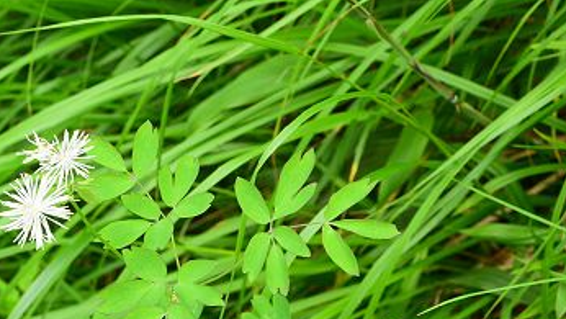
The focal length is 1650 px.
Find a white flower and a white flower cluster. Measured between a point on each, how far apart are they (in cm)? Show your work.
White flower: pixel (35, 208), depth ≈ 35.4 cm
White flower cluster: pixel (46, 187), depth ≈ 35.6 cm
Gap in the image plane ≈ 0.5 cm
Depth gap = 35.6 − 35.4 = 0.2 cm
Straight-line distance = √(gap in the image plane² + depth gap²) = √(0.5² + 0.2²) = 0.5 cm
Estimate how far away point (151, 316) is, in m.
0.355
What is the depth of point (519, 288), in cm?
43.4
